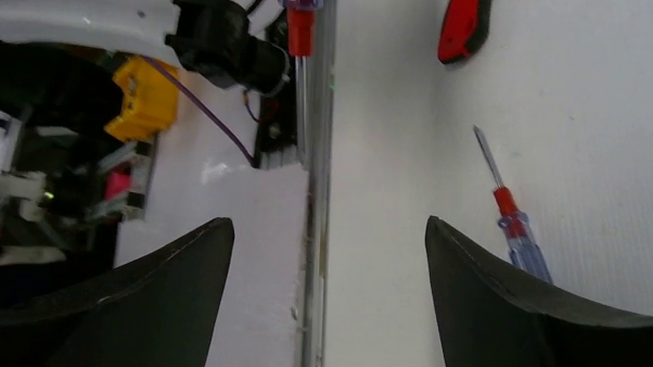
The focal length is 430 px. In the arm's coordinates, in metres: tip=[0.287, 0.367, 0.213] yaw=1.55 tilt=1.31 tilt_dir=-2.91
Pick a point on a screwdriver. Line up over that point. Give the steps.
Screwdriver: pixel (524, 251)
Where the gripper would land: (535, 276)
Error right in the picture ≈ 0.001 m
Error up in the picture ≈ 0.015 m
Picture right, in the arm's axes = (cos(yaw), sin(yaw)) = (cos(1.55), sin(1.55)) = (0.021, 1.000)
Picture up, in the arm's axes = (-sin(yaw), cos(yaw)) = (-1.000, 0.021)
Move = error right · picture right + error up · picture up = 0.001 · (0.021, 1.000) + 0.015 · (-1.000, 0.021) = (-0.015, 0.001) m
Target = tip + move = (0.287, 0.367) + (-0.015, 0.001) = (0.272, 0.368) m
Length of the move = √((-0.015)² + 0.001²) = 0.015 m
Lined up already (within 0.02 m)? 0.015 < 0.02, so yes
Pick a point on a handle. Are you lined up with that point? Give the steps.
Handle: pixel (466, 20)
Where the gripper would land: (535, 276)
Error right in the picture ≈ -0.018 m
Error up in the picture ≈ 0.208 m
Picture right, in the arm's axes = (cos(yaw), sin(yaw)) = (cos(1.55), sin(1.55)) = (0.021, 1.000)
Picture up, in the arm's axes = (-sin(yaw), cos(yaw)) = (-1.000, 0.021)
Move = error right · picture right + error up · picture up = -0.018 · (0.021, 1.000) + 0.208 · (-1.000, 0.021) = (-0.208, -0.014) m
Target = tip + move = (0.287, 0.367) + (-0.208, -0.014) = (0.079, 0.353) m
Length of the move = √((-0.208)² + (-0.014)²) = 0.208 m
Lined up (within 0.02 m)? 0.208 ≥ 0.02, so no
